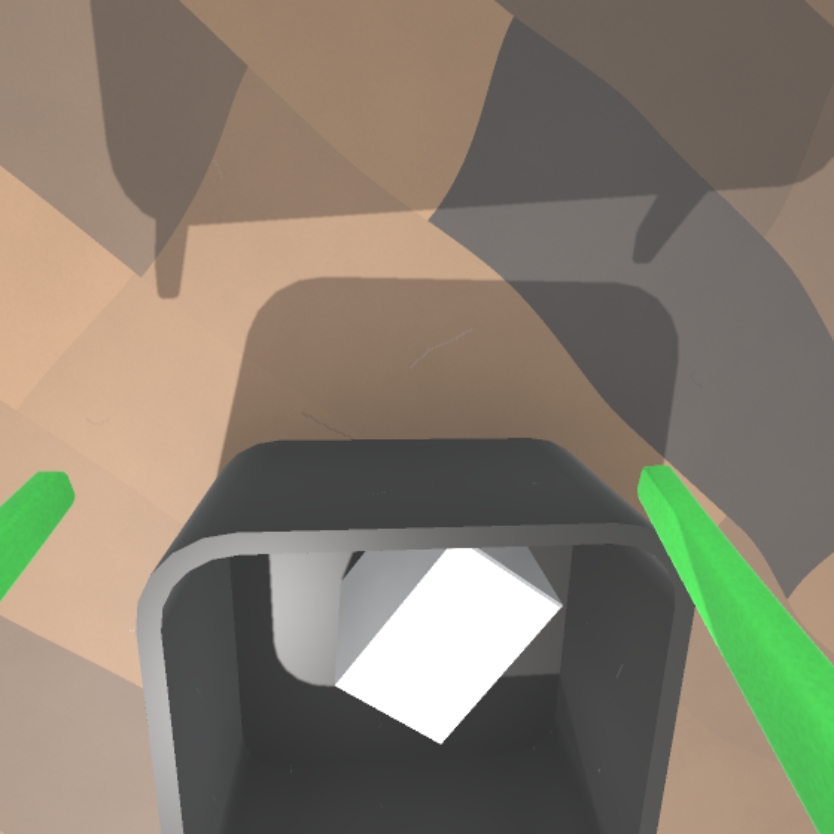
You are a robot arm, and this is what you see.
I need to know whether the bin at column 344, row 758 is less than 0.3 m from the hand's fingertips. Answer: yep
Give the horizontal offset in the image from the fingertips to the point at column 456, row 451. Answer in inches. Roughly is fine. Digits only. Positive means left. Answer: -1
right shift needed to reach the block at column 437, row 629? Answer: yep
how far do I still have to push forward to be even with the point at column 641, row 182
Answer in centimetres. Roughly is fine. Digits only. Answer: 7
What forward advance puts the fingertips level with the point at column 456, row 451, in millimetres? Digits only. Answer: 38
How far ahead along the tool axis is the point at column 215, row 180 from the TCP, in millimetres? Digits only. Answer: 64
